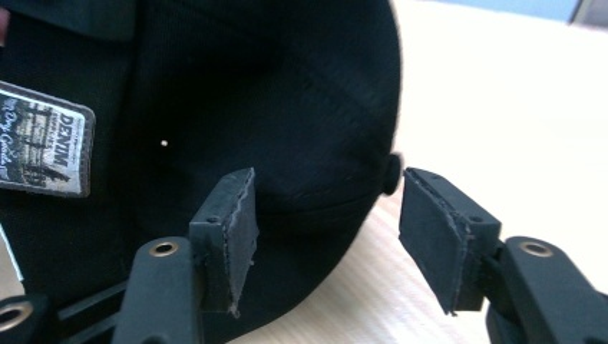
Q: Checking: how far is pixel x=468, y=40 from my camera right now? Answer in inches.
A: 14.1 in
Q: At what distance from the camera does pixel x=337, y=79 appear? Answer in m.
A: 0.117 m
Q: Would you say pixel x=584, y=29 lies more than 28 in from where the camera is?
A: no
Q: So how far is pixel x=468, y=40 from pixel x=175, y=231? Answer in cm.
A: 37.8 cm
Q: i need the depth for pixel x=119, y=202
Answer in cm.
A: 12.2 cm
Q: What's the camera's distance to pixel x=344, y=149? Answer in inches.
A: 4.8 in
